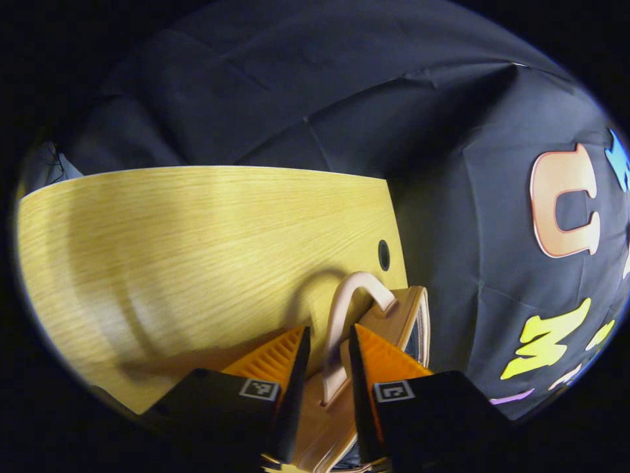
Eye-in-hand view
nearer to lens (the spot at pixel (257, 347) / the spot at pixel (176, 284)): the spot at pixel (176, 284)
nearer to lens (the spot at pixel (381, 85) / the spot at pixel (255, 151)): the spot at pixel (381, 85)
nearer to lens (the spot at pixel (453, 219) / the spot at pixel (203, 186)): the spot at pixel (203, 186)
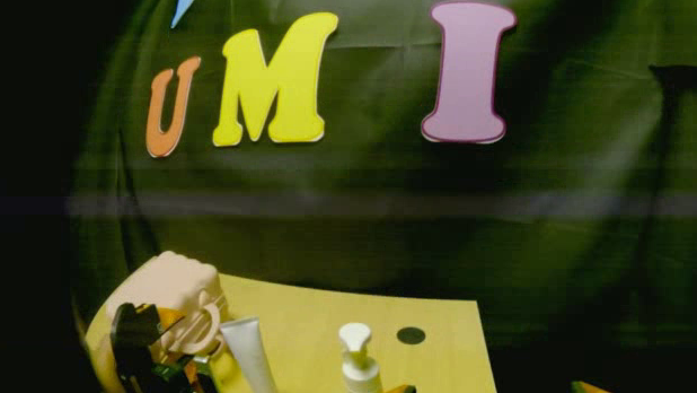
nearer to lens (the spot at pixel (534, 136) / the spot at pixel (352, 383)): the spot at pixel (352, 383)
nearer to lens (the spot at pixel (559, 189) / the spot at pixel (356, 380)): the spot at pixel (356, 380)
